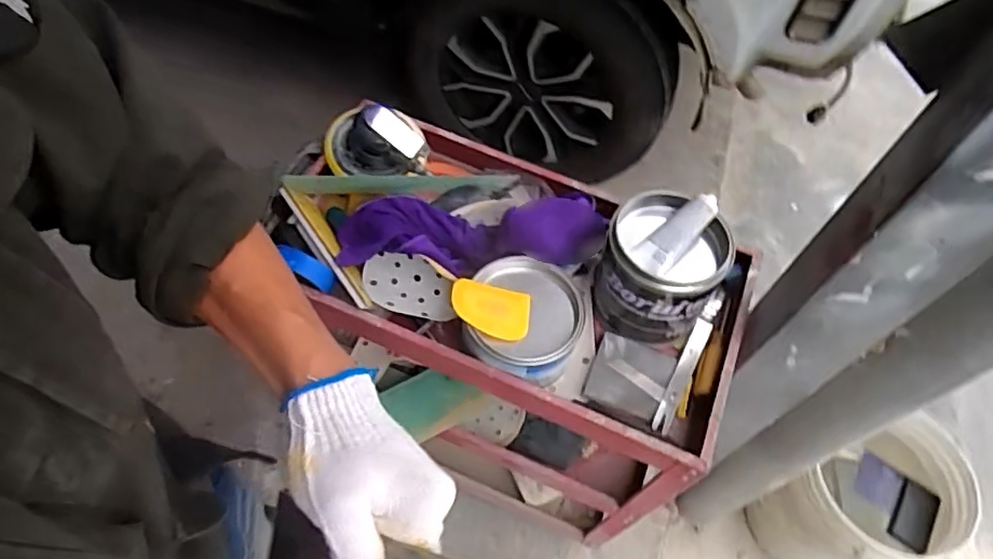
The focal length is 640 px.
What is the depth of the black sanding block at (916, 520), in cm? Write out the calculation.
Opposite edges: (924, 487), (904, 546)
True size ≈ 12.1 cm
Apparent size = sqrt((924 - 904)^2 + (546 - 487)^2) = 62 px
Depth = focal length * true size / apparent size = 640 * 12.1 / 62 = 124.9 cm
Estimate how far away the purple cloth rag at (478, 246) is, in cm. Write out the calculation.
Opposite edges: (336, 234), (605, 234)
True size ≈ 36.0 cm
Apparent size = 605 - 336 = 269 px
Depth = focal length * true size / apparent size = 640 * 36.0 / 269 = 85.7 cm
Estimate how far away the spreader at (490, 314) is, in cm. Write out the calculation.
Opposite edges: (450, 301), (529, 321)
True size ≈ 10.2 cm
Apparent size = sqrt((529 - 450)^2 + (321 - 301)^2) = 81 px
Depth = focal length * true size / apparent size = 640 * 10.2 / 81 = 80.6 cm
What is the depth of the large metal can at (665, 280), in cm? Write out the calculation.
Opposite edges: (662, 190), (662, 344)
True size ≈ 20.1 cm
Apparent size = 344 - 190 = 154 px
Depth = focal length * true size / apparent size = 640 * 20.1 / 154 = 83.5 cm
